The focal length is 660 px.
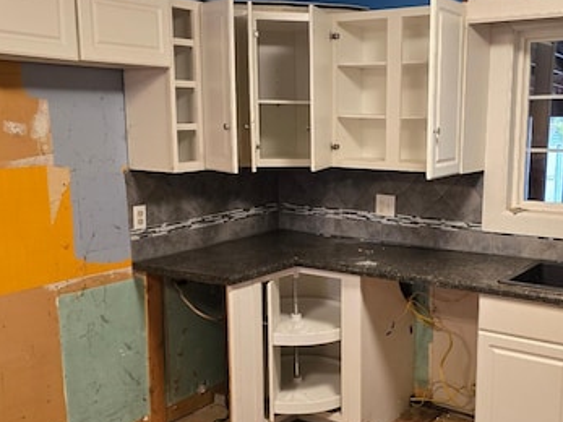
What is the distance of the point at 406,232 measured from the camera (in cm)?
339

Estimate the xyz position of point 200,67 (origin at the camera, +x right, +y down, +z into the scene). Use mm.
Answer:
(-355, -642, 3073)

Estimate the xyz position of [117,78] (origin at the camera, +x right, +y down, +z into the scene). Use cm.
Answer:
(-70, -57, 303)

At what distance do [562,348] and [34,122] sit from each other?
2.20 m

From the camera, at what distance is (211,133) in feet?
10.1

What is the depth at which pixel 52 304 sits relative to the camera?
2831 millimetres

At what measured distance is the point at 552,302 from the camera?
2367 millimetres

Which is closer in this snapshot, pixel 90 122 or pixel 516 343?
pixel 516 343

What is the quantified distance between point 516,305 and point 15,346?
1955mm

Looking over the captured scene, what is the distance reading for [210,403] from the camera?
3.60 metres

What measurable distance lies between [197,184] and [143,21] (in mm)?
894

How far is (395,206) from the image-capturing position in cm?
342

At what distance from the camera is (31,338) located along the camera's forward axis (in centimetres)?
276

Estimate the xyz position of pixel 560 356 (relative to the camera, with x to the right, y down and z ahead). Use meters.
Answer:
(1.05, 0.54, 2.37)

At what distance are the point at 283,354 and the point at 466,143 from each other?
142 centimetres

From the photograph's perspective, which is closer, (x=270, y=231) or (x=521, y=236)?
(x=521, y=236)

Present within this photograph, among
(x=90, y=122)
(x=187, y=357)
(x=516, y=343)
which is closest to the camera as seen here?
(x=516, y=343)

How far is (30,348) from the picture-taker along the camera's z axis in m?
2.76

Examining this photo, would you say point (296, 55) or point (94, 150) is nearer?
point (94, 150)

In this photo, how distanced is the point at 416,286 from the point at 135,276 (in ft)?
4.54

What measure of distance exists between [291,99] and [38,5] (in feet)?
4.71

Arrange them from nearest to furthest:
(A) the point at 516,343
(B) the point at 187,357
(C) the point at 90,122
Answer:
(A) the point at 516,343, (C) the point at 90,122, (B) the point at 187,357

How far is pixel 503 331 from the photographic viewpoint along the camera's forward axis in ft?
8.24
